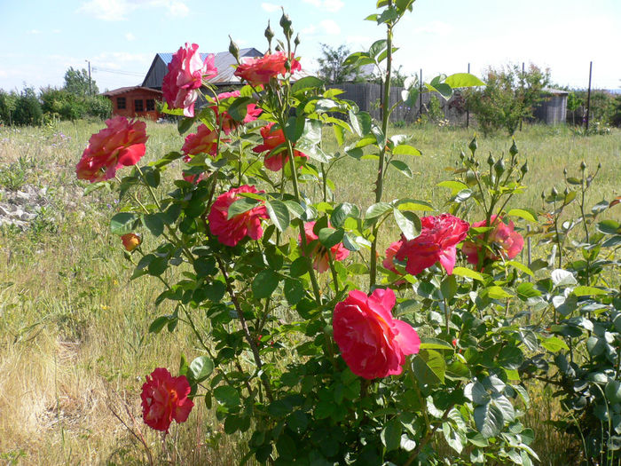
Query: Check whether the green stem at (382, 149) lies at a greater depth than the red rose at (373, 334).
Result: Yes
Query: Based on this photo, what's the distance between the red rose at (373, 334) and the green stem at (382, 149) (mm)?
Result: 271 mm
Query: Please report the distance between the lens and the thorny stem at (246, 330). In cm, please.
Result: 114.1 cm
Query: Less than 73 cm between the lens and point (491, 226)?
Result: No
